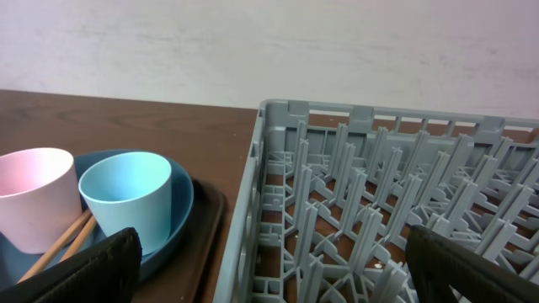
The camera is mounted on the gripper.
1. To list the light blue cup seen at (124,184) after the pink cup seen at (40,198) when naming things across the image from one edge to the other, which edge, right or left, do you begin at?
left
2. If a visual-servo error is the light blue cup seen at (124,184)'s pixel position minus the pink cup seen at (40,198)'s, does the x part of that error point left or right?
right
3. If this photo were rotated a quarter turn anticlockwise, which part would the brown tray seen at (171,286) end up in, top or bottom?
bottom
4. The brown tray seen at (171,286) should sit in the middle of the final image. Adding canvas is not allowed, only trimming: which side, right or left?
right
